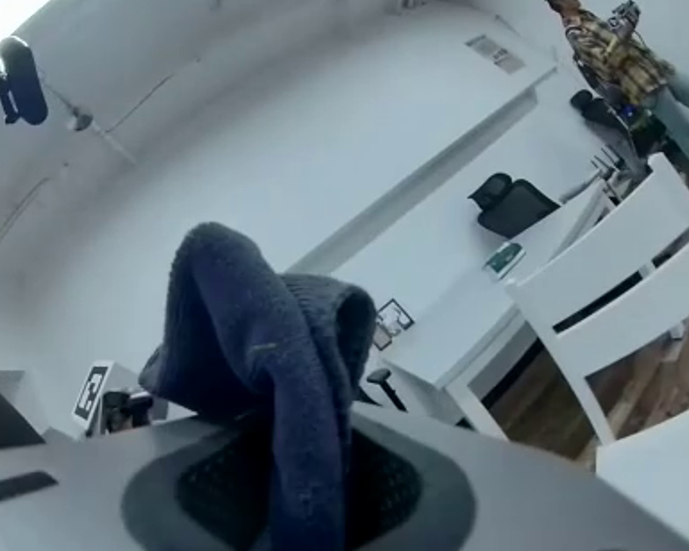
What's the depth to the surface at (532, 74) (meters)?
roughly 1.952 meters

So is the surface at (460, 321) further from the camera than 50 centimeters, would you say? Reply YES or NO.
YES

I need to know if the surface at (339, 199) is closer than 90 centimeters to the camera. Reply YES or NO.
NO

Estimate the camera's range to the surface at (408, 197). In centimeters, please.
roughly 179.4 centimeters

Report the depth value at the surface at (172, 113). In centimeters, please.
roughly 163.0 centimeters

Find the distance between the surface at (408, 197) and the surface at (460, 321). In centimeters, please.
roughly 111.5 centimeters

